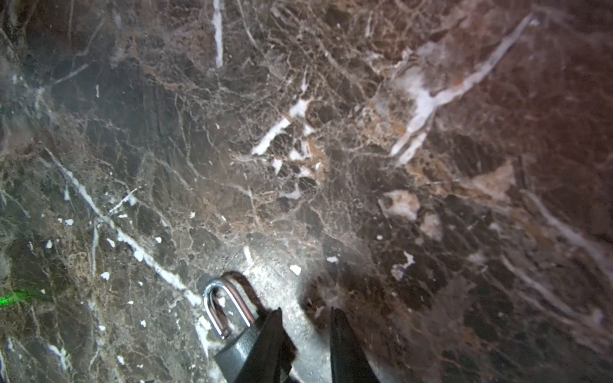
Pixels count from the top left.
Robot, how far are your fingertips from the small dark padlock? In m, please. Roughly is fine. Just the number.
0.03

